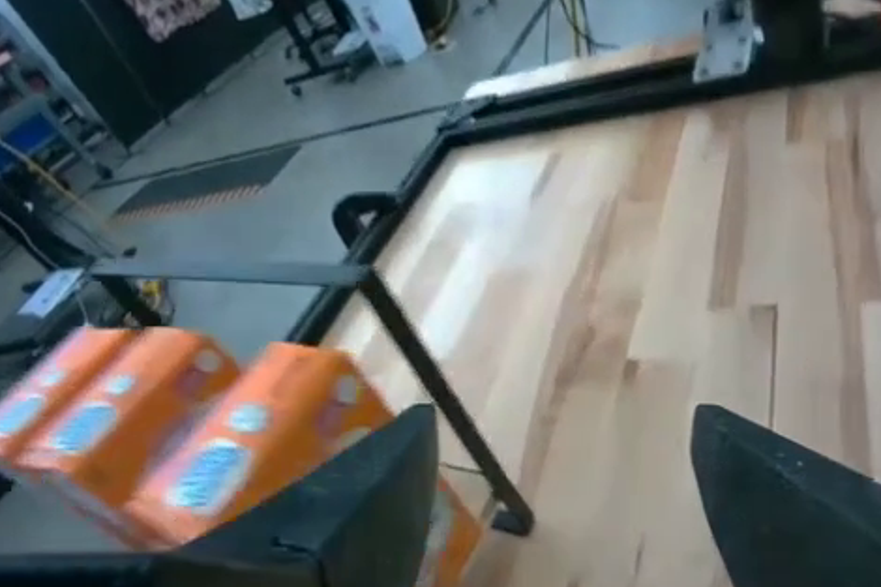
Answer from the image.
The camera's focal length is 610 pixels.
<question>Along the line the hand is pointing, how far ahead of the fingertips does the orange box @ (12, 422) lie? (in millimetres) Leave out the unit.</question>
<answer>125</answer>
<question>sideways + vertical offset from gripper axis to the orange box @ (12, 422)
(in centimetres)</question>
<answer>21.9 to the left; 6.9 down</answer>
